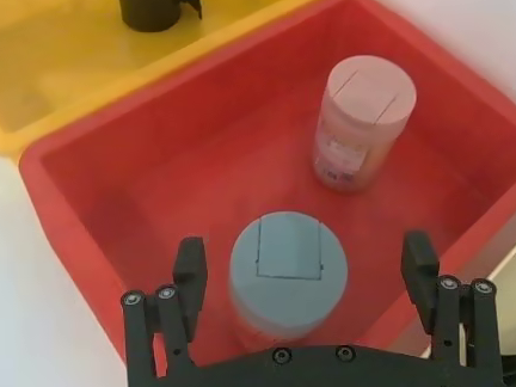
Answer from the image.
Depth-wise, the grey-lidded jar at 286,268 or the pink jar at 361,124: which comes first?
The grey-lidded jar.

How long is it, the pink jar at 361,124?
8.7 cm or so.

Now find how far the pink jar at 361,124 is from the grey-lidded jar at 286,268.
roughly 9.1 cm

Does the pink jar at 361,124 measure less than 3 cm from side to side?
No

